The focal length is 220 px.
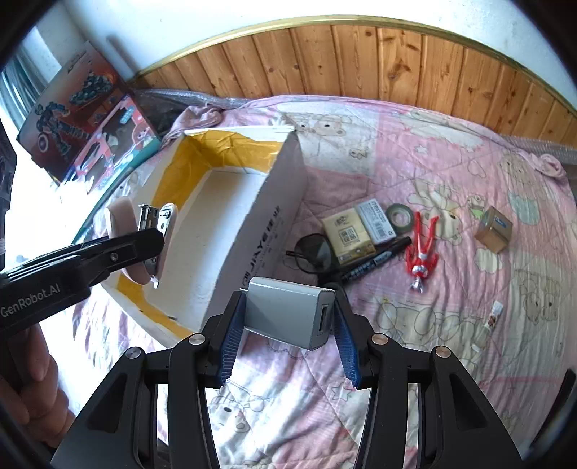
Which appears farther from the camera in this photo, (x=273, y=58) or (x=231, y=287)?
(x=273, y=58)

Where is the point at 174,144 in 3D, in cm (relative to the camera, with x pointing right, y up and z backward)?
(-20.1, 17.0, -34.1)

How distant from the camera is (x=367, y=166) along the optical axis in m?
0.36

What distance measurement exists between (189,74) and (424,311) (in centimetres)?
79.5

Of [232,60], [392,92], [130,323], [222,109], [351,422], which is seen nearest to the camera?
[351,422]

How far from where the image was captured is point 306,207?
0.36 meters

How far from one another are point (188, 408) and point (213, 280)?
0.31m

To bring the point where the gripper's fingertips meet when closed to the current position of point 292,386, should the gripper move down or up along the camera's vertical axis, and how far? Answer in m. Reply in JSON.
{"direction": "down", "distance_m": 0.155}

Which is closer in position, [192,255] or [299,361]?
[299,361]

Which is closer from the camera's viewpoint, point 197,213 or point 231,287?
point 231,287

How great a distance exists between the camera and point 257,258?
0.882ft

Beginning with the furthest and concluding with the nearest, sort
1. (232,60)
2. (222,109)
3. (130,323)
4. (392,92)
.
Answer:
(222,109) > (232,60) > (392,92) > (130,323)

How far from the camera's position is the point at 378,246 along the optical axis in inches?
11.48

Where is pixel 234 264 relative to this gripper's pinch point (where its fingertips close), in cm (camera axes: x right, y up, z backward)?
(-5.4, 1.0, -9.8)

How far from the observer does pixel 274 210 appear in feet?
0.91

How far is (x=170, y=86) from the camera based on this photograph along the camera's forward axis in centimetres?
53.6

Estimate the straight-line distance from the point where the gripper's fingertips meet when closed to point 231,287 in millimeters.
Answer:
115

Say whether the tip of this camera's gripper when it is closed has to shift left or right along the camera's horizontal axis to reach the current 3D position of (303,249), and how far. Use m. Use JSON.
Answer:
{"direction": "right", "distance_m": 0.023}

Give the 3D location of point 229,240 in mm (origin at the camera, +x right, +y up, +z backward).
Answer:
(-94, -3, -365)

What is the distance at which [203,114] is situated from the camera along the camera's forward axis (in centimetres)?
54.0

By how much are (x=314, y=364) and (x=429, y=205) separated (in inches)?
11.66

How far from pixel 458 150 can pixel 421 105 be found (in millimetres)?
139

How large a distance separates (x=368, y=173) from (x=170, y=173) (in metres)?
0.35

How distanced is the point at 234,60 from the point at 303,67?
0.599 ft

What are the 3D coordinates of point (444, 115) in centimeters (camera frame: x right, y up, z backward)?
(36.7, 28.5, -35.4)

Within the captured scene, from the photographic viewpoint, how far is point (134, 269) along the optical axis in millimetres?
119

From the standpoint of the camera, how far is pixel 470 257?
0.25 m
